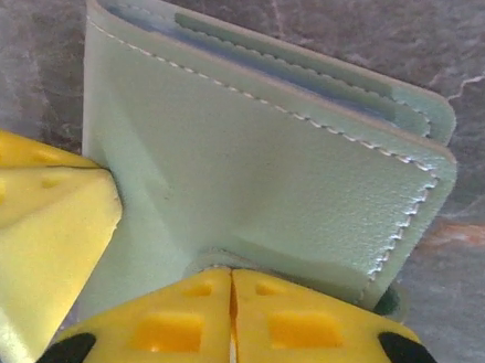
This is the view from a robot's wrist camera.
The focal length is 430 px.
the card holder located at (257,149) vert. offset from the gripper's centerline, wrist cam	34 millimetres up
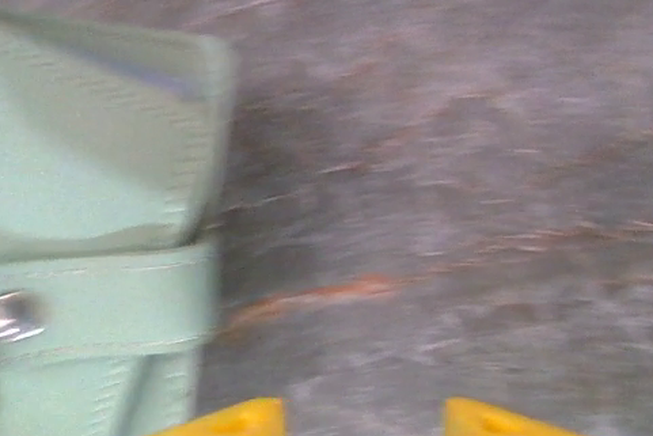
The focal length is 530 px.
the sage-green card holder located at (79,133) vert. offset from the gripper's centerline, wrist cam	42 millimetres up
